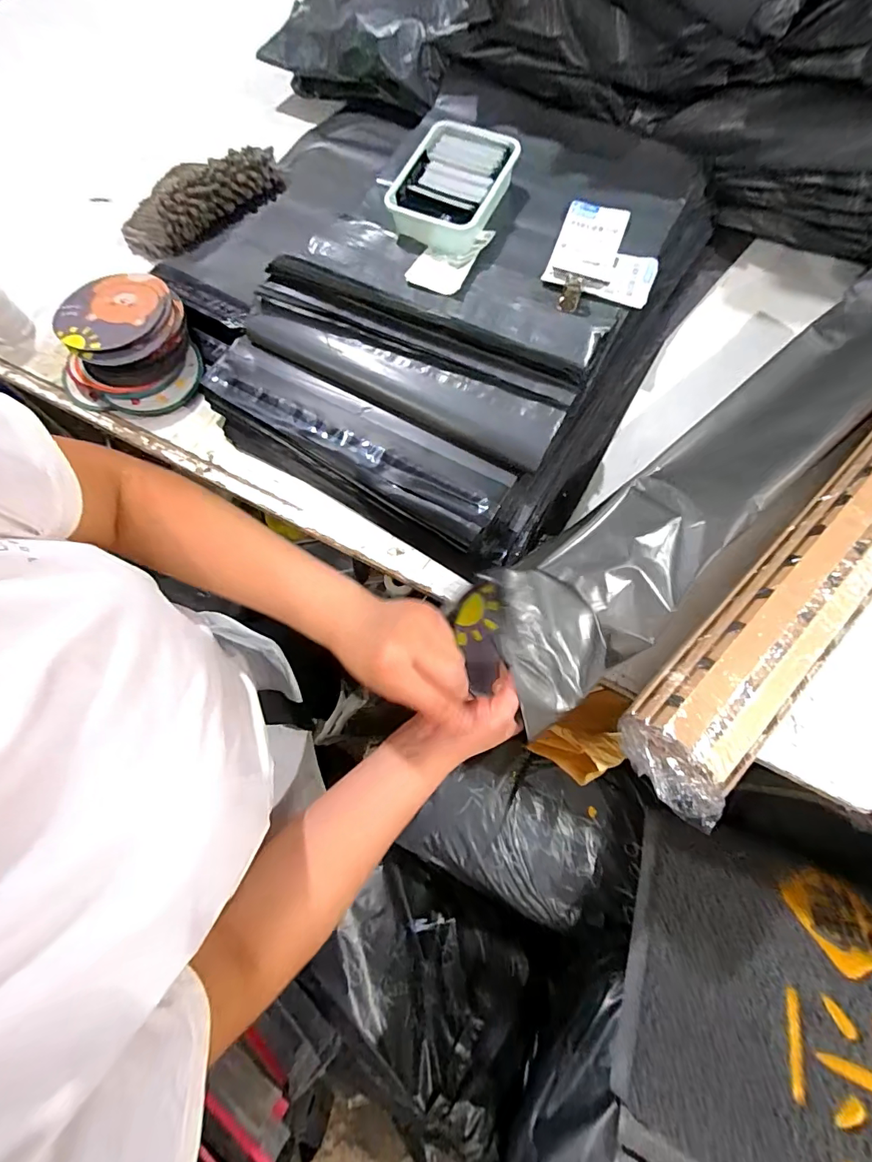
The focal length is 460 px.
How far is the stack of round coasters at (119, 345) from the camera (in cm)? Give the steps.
Opposite edges: (61, 345), (195, 345)
Physical size ≈ 17.5 cm
Apparent size = 195 − 61 = 134 px
Depth = focal length × physical size / apparent size = 460 × 17.5 / 134 = 60.1 cm
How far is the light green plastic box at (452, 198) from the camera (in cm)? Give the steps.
Opposite edges: (483, 128), (417, 242)
Physical size ≈ 17.5 cm
Apparent size = √((483 − 417)² + (242 − 128)²) = 132 px
Depth = focal length × physical size / apparent size = 460 × 17.5 / 132 = 61.0 cm
